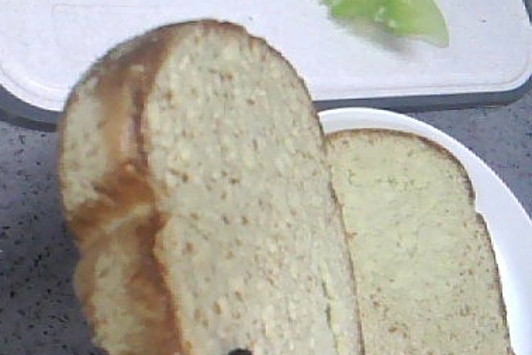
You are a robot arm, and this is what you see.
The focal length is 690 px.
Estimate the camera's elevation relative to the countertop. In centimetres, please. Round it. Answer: ~25 centimetres
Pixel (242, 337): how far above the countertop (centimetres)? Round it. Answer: ~13 centimetres
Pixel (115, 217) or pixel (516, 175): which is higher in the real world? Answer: Pixel (115, 217)
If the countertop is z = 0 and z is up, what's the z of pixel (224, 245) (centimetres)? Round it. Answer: ~14 centimetres
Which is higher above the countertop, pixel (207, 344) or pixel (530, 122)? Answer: Pixel (207, 344)
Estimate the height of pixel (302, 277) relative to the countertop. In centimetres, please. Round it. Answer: ~12 centimetres
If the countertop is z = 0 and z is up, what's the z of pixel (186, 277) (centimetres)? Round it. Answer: ~14 centimetres
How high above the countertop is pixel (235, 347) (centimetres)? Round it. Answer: ~13 centimetres
